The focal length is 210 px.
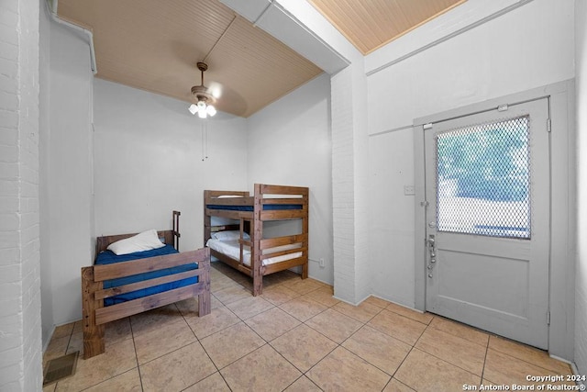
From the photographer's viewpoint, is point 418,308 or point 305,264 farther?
point 305,264

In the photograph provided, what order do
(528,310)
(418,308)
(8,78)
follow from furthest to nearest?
(418,308) → (528,310) → (8,78)

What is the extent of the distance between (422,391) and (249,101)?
4.52m

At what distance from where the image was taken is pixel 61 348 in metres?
1.84

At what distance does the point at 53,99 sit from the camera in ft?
7.21

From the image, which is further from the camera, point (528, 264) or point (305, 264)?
point (305, 264)

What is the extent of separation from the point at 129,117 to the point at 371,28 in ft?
12.7

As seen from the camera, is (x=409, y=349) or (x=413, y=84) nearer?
(x=409, y=349)

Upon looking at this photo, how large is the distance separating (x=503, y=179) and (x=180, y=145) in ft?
15.3

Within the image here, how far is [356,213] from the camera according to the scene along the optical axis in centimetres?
259

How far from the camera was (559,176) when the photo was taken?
64.6 inches

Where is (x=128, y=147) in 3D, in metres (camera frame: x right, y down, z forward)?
(-2.76, -0.81, 3.49)

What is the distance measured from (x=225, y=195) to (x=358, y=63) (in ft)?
10.9

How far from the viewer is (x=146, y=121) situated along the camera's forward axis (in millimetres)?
3664

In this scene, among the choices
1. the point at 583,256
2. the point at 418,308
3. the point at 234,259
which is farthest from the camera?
the point at 234,259

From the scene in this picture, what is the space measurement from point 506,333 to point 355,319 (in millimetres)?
1300

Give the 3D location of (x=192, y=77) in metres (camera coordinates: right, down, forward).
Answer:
(-1.59, -1.86, 3.27)

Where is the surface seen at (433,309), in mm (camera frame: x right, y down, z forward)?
(1520, 1236, 2268)

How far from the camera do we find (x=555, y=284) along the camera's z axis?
167 cm

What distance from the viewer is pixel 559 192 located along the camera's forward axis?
5.39 ft

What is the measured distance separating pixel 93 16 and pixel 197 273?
114 inches

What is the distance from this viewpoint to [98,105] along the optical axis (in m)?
3.29

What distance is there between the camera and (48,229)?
2113 millimetres
